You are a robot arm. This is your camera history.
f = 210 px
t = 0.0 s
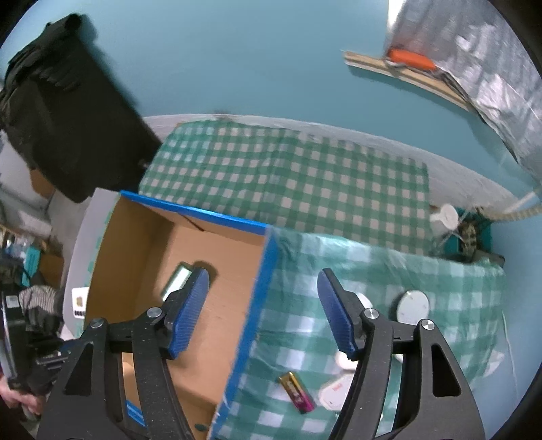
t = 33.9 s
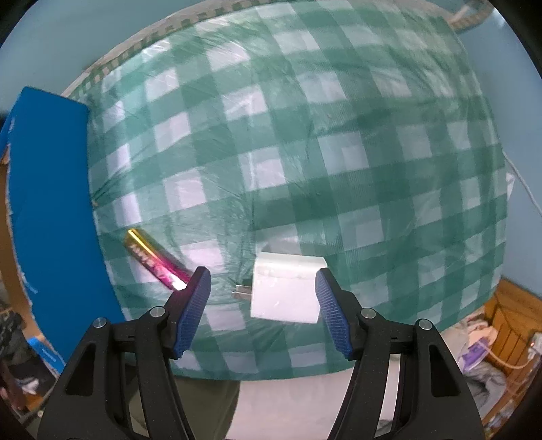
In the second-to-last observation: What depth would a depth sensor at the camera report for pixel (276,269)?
290 mm
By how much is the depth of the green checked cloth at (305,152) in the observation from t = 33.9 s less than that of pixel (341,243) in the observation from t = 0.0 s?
137 mm
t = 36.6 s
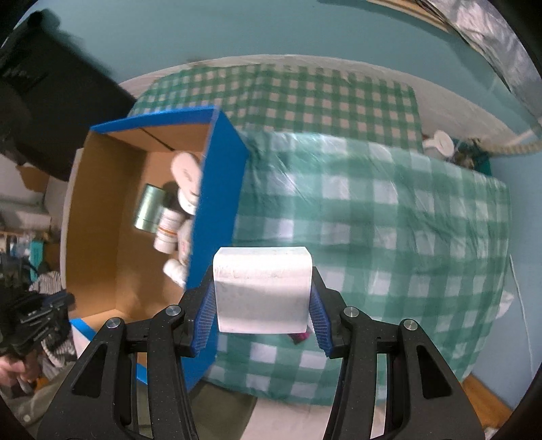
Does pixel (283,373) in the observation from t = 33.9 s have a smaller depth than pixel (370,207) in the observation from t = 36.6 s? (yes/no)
yes
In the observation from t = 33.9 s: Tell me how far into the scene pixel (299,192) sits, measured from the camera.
154 mm
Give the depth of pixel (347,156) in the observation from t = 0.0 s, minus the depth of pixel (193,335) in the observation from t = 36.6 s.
636 mm
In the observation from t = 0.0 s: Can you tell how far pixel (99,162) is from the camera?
783 mm
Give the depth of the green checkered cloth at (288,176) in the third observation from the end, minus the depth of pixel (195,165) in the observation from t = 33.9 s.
543 mm
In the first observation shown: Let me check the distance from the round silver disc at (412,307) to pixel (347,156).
609 mm
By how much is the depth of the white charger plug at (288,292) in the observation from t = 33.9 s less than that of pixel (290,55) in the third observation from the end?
329 mm
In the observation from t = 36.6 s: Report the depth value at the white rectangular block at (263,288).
99 mm
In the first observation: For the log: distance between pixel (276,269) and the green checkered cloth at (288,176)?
473 mm
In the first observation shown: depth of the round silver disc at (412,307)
212 mm
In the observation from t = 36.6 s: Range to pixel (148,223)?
251 mm
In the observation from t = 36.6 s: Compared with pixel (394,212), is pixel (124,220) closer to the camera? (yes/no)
no
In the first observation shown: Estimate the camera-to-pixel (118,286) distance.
262 mm
